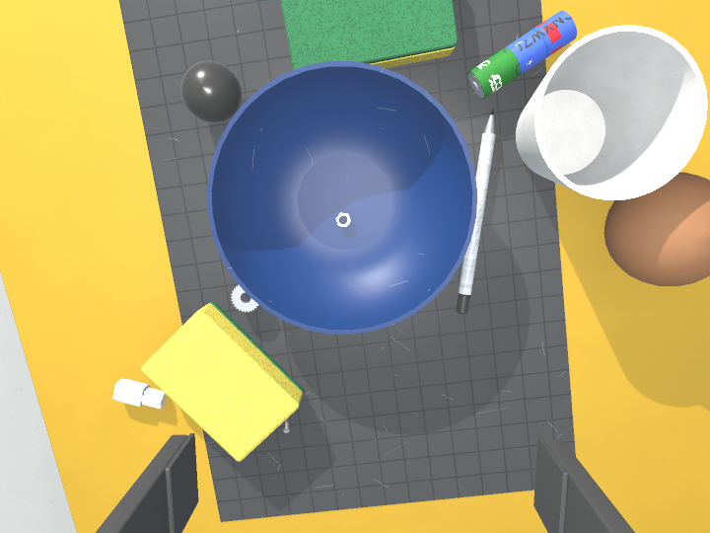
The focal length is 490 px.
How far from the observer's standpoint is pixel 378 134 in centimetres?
34.0

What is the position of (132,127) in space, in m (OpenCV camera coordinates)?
(-0.163, -0.101, 0.355)

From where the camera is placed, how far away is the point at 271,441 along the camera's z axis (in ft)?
1.272

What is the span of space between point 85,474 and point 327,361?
0.224 meters

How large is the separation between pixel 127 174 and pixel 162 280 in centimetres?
8.3

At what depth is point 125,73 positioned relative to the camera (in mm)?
349

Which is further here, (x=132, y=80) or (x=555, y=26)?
(x=132, y=80)

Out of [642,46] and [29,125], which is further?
[29,125]

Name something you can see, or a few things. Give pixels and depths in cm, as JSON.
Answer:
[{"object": "gear", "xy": [243, 300], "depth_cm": 35.9}, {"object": "cup", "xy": [615, 114], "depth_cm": 32.5}, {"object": "bowl", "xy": [331, 169], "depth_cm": 35.0}, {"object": "ball", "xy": [211, 92], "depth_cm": 31.1}, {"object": "nut", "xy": [341, 224], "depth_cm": 35.0}, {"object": "pen", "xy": [482, 192], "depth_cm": 34.3}]

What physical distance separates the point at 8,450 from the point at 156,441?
0.399m

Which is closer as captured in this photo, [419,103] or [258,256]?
[419,103]

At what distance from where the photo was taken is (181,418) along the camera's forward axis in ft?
1.273

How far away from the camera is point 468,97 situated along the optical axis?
1.124 ft

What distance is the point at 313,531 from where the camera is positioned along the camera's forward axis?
15.70 inches

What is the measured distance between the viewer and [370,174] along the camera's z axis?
1.146 ft

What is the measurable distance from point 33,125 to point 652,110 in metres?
0.422

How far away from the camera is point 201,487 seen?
1.301 feet

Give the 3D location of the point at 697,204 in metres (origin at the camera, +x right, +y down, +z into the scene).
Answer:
(0.198, -0.036, 0.281)
